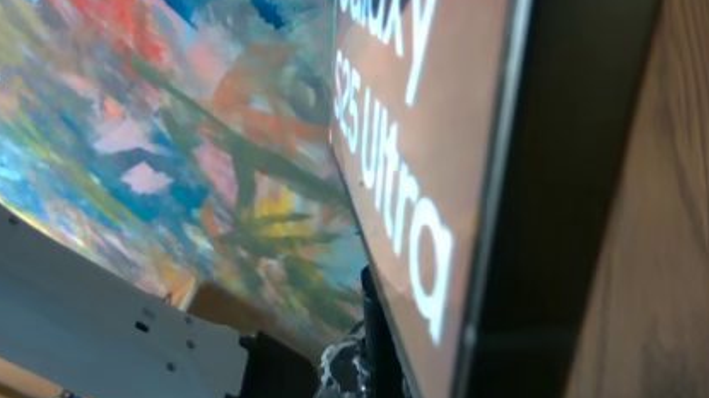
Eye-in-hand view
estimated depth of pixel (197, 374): 13in
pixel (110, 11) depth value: 36in
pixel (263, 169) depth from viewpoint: 45in
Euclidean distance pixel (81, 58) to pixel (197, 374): 36in
